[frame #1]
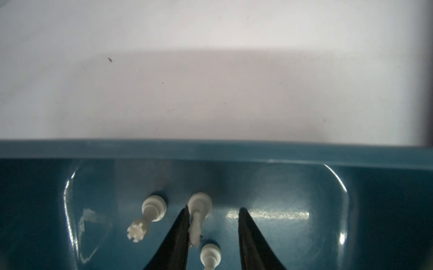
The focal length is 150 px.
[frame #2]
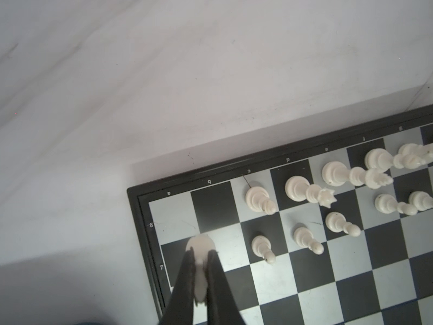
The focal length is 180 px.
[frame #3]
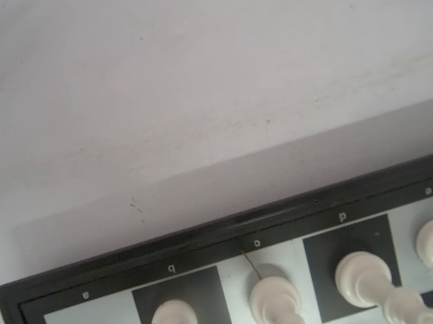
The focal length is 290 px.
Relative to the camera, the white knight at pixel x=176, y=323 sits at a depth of 105 millimetres.
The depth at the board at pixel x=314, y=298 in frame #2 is 173 millimetres.
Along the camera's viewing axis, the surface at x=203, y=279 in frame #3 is 114 millimetres out.
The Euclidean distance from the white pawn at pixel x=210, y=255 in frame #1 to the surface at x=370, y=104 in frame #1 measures 153 millimetres.
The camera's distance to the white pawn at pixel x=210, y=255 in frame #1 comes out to 116 millimetres.
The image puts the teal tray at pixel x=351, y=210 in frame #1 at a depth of 108 millimetres.
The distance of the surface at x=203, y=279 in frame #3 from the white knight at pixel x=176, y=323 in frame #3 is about 18 millimetres.
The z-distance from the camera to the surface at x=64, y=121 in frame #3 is 126 millimetres.
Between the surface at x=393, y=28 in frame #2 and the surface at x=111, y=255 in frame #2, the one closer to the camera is the surface at x=111, y=255 in frame #2.
